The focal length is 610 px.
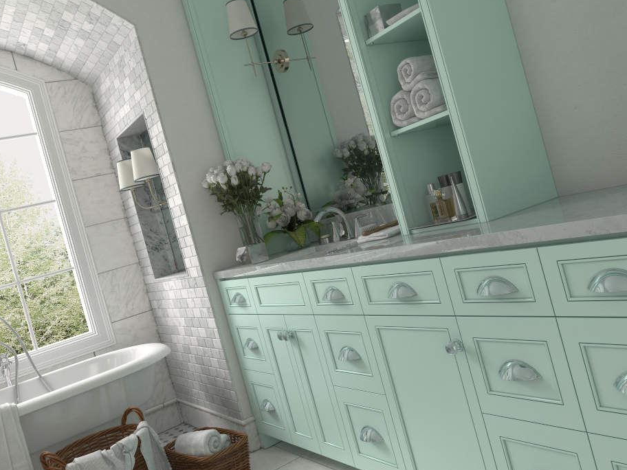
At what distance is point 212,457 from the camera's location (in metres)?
3.21

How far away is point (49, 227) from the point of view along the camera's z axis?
30.2ft

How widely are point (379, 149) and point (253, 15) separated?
73.4 inches

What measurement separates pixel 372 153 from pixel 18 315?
24.1 ft

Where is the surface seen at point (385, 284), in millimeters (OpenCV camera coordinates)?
(285, 194, 2429)

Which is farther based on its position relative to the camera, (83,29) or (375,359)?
(83,29)

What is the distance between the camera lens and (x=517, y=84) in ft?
8.06

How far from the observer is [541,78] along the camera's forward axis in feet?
7.99

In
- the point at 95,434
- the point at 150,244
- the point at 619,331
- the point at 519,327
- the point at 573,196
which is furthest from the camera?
the point at 150,244

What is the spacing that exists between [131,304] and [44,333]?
16.8 ft

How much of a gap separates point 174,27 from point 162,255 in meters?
1.69

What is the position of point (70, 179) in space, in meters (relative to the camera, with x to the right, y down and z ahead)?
(-1.83, -0.42, 4.57)

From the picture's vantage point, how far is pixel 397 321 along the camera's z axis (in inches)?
95.2

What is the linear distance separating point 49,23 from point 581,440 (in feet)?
12.7

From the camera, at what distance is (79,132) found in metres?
4.64

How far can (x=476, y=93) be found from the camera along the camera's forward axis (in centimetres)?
232

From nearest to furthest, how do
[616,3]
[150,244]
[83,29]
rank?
1. [616,3]
2. [83,29]
3. [150,244]

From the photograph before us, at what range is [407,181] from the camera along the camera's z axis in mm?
2683

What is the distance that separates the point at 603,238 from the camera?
5.43 ft

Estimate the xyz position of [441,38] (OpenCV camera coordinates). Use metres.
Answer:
(0.48, -0.74, 2.25)

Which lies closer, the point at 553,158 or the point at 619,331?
the point at 619,331

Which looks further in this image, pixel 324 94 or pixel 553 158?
pixel 324 94

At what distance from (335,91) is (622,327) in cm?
229
